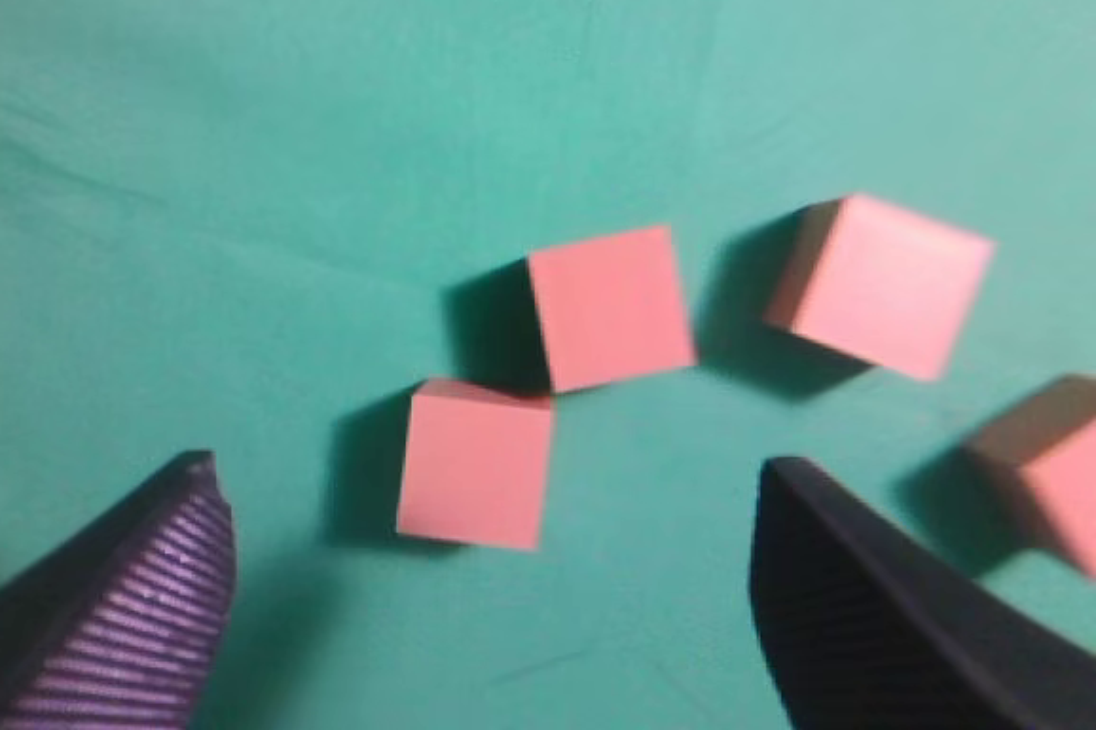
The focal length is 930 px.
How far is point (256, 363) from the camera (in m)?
0.234
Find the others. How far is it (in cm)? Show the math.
Position in the image: (609, 306)
Edge pixels: (539, 324), (684, 292)
Apparent size = sqrt((684 - 539)**2 + (324 - 292)**2) = 148 px
Physical size ~ 3.2 cm
Depth = focal length * physical size / apparent size = 930 * 3.2 / 148 = 20.1 cm
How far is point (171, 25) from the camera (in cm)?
23.5
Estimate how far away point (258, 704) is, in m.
0.234
